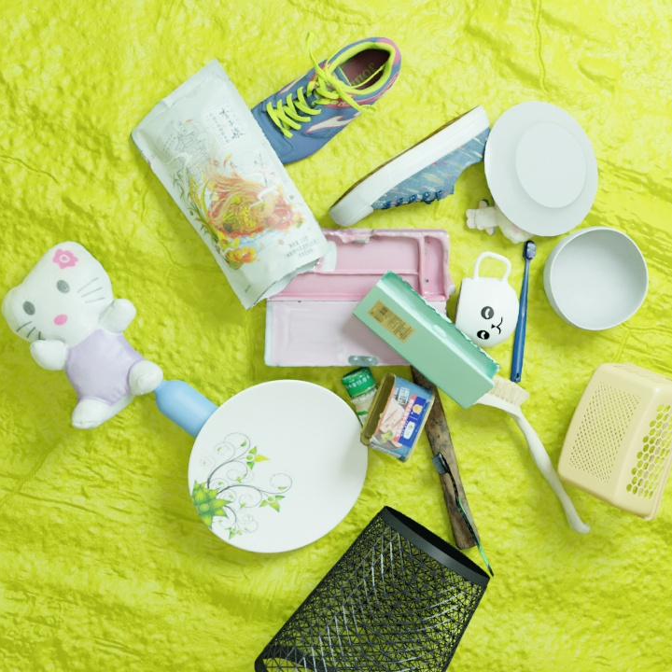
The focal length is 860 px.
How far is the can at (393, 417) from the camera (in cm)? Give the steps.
Opposite edges: (411, 382), (380, 451)
Actual size: about 9.5 cm
Size in the image = sqrt((411 - 380)^2 + (451 - 382)^2) = 76 px
Depth = focal length * actual size / size in the image = 860 * 9.5 / 76 = 107.5 cm
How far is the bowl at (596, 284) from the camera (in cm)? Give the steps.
Opposite edges: (543, 278), (648, 278)
Actual size: about 13.7 cm
Size in the image = 648 - 543 = 105 px
Depth = focal length * actual size / size in the image = 860 * 13.7 / 105 = 112.2 cm
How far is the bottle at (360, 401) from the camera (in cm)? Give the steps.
Opposite edges: (341, 378), (364, 428)
Actual size: about 7.2 cm
Size in the image = sqrt((364 - 341)^2 + (428 - 378)^2) = 55 px
Depth = focal length * actual size / size in the image = 860 * 7.2 / 55 = 112.6 cm
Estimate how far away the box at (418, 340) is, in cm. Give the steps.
Opposite edges: (371, 289), (487, 392)
Actual size: about 18.7 cm
Size in the image = sqrt((487 - 371)^2 + (392 - 289)^2) = 155 px
Depth = focal length * actual size / size in the image = 860 * 18.7 / 155 = 103.8 cm
